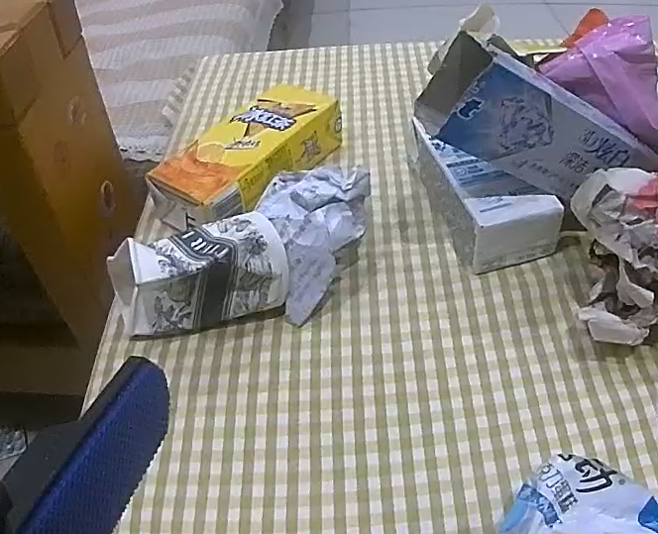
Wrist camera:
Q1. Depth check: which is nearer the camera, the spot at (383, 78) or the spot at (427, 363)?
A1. the spot at (427, 363)

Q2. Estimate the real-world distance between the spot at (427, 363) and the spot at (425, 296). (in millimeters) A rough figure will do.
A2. 43 millimeters

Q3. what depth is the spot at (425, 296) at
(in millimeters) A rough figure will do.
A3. 323 millimeters

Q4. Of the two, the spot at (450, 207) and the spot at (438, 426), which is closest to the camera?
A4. the spot at (438, 426)

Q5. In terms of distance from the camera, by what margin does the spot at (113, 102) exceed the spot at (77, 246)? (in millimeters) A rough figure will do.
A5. 244 millimeters

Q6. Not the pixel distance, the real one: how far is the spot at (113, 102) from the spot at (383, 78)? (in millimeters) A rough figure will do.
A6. 312 millimeters

